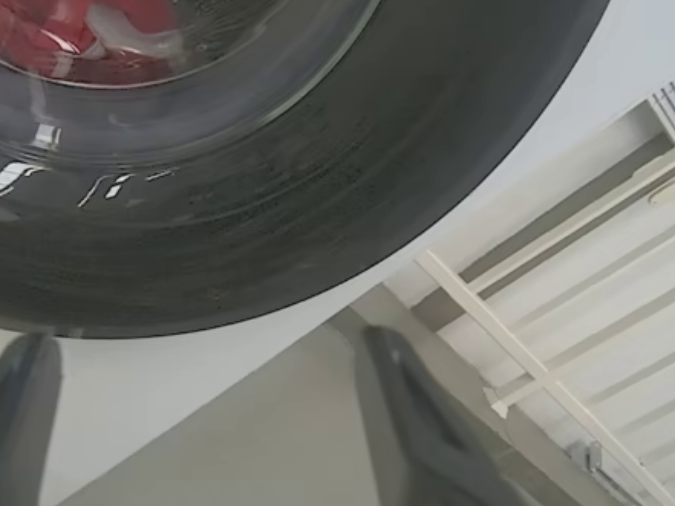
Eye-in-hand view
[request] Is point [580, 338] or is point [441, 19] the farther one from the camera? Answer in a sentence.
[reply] Between point [441, 19] and point [580, 338], the one that lies farther from the camera is point [580, 338].
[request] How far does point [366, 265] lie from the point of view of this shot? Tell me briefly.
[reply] The depth of point [366, 265] is 40.9 centimeters.
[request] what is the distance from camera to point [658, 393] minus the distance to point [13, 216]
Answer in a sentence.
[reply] The depth of point [658, 393] minus the depth of point [13, 216] comes out to 142.8 centimeters.
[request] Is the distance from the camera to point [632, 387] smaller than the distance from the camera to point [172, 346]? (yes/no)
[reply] No.
